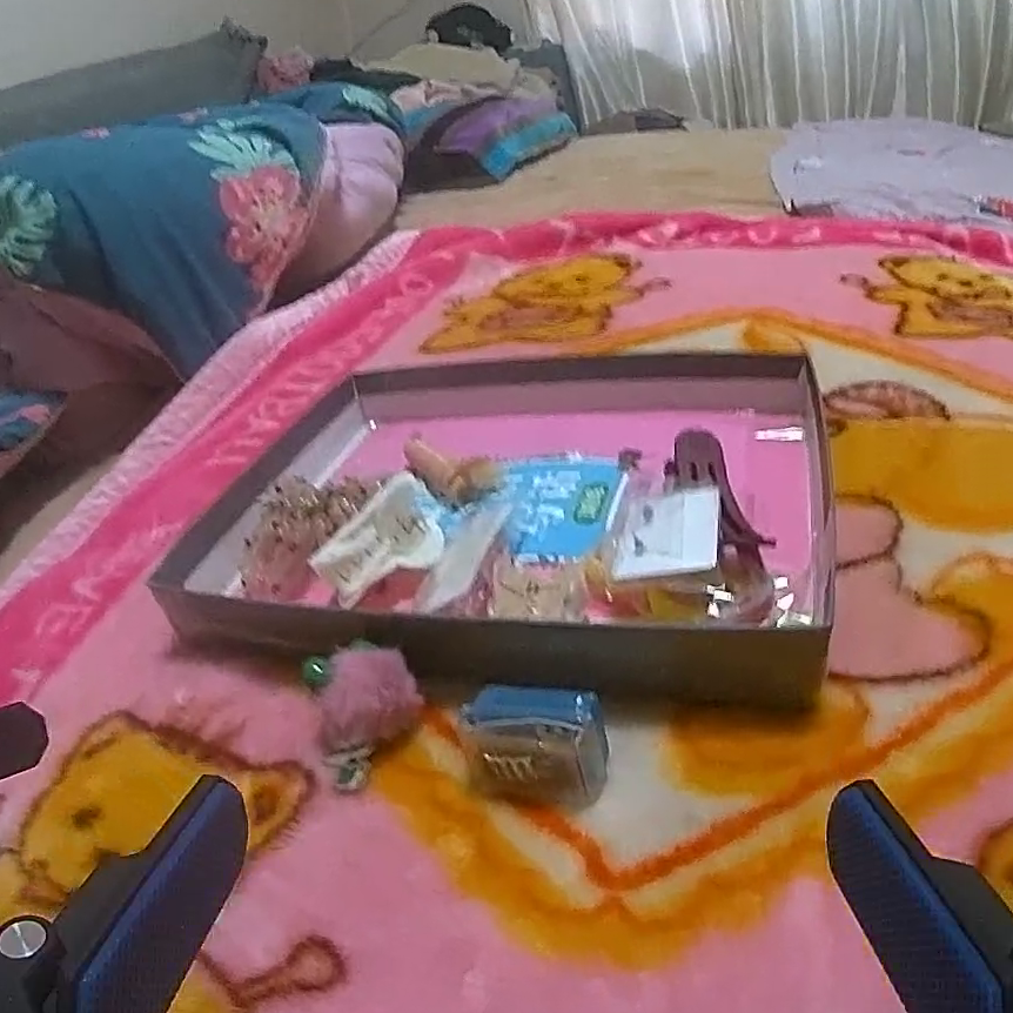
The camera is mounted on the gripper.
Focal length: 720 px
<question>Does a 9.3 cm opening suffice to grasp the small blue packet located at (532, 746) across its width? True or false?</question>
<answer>True</answer>
